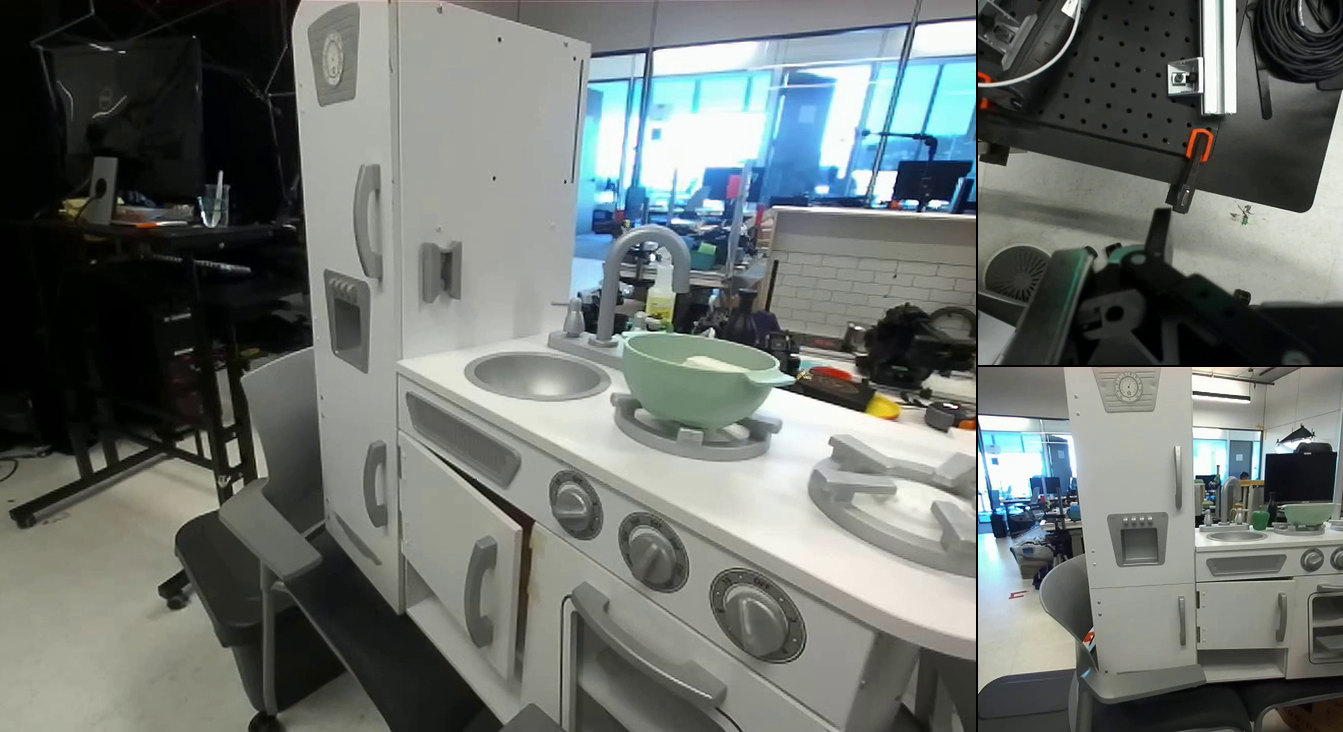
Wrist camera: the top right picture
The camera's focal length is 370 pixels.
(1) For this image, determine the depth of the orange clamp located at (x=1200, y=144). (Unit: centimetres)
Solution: Depth: 45.8 centimetres.
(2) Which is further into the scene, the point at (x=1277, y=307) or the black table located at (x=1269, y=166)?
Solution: The black table located at (x=1269, y=166), it's more distant.
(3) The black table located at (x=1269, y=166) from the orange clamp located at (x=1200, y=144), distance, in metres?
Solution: Best guess: 0.108 metres.
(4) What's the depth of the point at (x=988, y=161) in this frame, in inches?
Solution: About 20.9 inches from the camera.
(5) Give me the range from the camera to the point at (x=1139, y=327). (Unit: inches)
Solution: The point at (x=1139, y=327) sits about 4.6 inches away.
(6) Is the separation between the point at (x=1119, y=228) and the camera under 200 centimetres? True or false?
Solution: true
